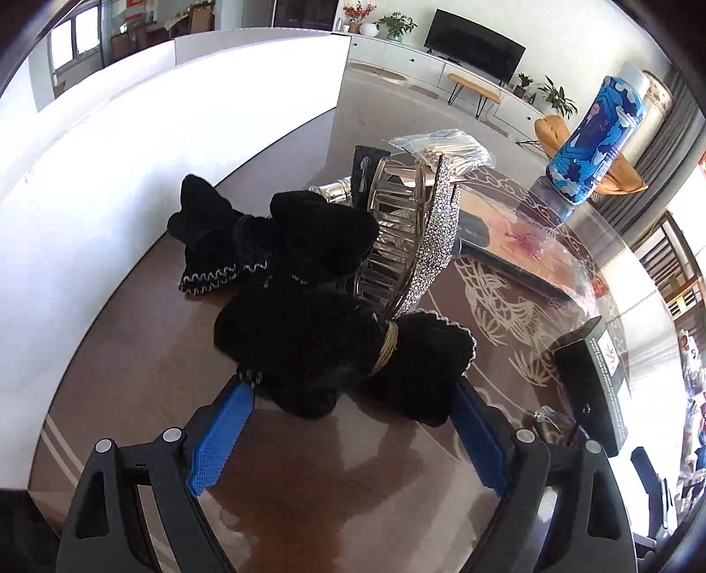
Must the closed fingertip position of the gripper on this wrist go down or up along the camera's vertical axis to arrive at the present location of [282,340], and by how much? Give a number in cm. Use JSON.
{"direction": "up", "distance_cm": 2.3}

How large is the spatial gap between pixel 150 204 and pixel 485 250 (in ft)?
0.738

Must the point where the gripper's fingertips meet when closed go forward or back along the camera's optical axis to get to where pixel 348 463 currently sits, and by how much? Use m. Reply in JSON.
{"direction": "back", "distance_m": 0.020}

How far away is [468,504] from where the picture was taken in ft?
0.349

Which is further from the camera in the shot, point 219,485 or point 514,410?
point 514,410

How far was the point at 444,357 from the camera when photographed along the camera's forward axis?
0.103 m

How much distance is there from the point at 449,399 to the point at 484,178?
0.259m

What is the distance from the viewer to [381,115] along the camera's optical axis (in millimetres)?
280

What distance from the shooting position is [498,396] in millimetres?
138

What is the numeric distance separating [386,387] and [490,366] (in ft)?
0.259

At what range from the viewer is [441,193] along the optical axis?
0.326 feet

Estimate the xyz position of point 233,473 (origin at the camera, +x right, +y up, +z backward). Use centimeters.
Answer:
(-5.1, -7.6, -9.9)

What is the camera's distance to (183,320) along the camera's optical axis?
12.7cm

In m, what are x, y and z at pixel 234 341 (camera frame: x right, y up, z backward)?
(-0.041, -0.013, -0.094)

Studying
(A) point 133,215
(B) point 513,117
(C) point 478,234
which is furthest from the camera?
(B) point 513,117

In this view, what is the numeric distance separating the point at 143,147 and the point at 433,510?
0.785ft

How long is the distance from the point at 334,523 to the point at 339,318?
0.316 ft

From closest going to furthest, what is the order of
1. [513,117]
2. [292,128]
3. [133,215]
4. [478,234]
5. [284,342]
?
[284,342] → [133,215] → [478,234] → [292,128] → [513,117]

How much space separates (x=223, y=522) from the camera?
8.6 cm

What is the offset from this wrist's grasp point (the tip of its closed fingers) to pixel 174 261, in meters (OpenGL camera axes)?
(-0.104, 0.062, -0.010)

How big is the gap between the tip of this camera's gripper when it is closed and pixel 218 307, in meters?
0.076

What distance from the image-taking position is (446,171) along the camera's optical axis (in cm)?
9.5

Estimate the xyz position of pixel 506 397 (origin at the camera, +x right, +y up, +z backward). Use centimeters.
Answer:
(9.8, -5.6, -13.9)

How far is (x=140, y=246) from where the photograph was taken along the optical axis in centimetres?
13.0

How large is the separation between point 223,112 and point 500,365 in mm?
243

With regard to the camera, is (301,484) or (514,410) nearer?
(301,484)

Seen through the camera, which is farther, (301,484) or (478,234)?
(478,234)
